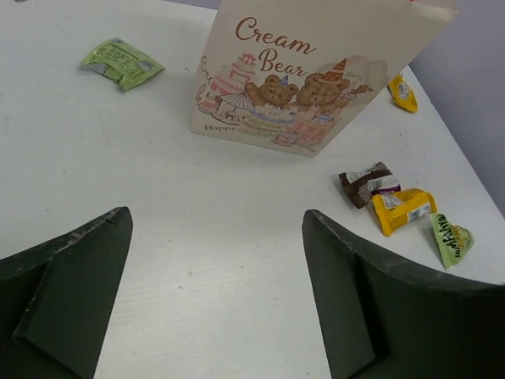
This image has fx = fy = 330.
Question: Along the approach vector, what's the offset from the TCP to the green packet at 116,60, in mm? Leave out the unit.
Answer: 348

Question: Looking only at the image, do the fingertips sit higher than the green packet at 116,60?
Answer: nope

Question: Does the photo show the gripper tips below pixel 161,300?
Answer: nope

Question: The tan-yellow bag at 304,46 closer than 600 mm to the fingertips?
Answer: yep

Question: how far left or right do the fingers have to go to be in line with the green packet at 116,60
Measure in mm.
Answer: 156 left

